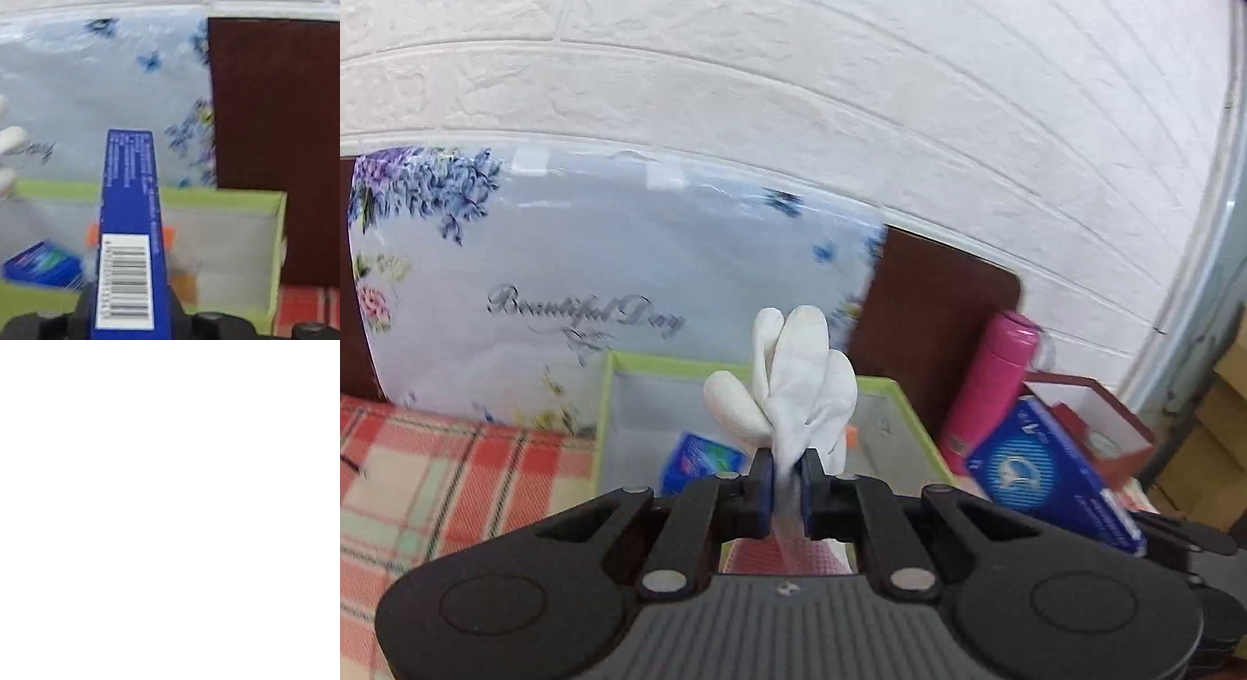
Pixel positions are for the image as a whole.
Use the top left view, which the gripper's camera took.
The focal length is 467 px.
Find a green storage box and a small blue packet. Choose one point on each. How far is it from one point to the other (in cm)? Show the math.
Green storage box: pixel (249, 276), depth: about 42.3 cm
Small blue packet: pixel (43, 267), depth: about 38.2 cm
Offset in the image plane: about 18.6 cm
Depth offset = 42.3 - 38.2 = 4.1 cm
Total distance = sqrt(offset in the image plane^2 + depth offset^2) = sqrt(18.6^2 + 4.1^2) = 19.0 cm
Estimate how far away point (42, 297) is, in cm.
30.6
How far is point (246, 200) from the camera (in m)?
0.398
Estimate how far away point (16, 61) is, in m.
0.432
